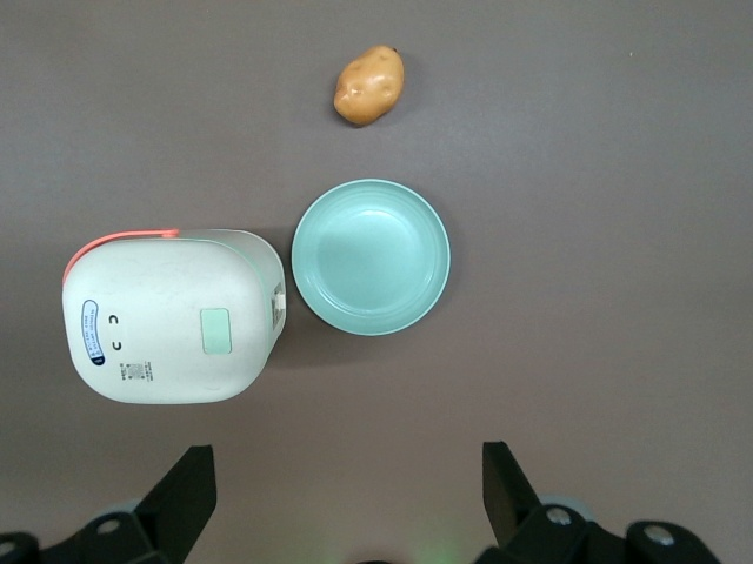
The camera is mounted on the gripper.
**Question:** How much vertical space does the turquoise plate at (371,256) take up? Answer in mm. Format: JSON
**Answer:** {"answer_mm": 18}

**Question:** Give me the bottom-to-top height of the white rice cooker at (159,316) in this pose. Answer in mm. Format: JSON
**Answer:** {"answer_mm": 186}

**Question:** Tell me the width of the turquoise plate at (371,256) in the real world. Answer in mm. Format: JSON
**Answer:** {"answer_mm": 198}

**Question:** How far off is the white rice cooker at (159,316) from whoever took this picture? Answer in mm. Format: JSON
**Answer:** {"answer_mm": 411}

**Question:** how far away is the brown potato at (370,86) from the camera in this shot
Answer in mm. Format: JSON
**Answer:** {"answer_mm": 500}

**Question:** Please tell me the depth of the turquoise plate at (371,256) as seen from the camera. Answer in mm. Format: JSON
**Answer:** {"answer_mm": 585}

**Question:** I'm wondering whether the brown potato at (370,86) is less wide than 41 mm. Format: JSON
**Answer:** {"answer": false}

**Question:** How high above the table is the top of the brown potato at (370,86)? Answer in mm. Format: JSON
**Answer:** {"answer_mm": 52}

